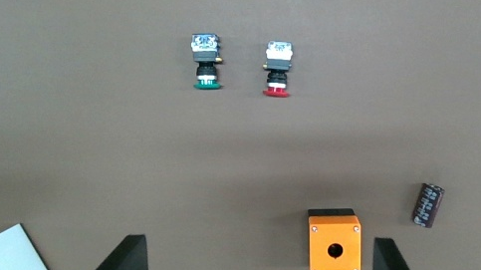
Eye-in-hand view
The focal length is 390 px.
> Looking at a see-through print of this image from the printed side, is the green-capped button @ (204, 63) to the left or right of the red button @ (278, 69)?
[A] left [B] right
A
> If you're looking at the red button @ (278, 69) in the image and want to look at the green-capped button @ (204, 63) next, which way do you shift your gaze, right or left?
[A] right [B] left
B
